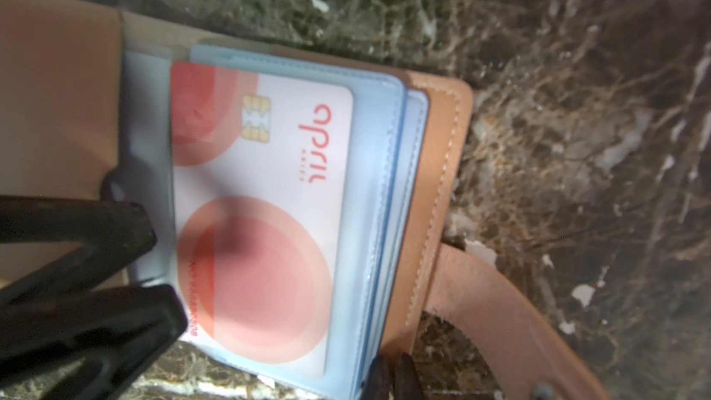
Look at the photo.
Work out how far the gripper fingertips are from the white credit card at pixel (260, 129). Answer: About 8 cm.
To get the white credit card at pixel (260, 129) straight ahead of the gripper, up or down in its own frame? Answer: Up.
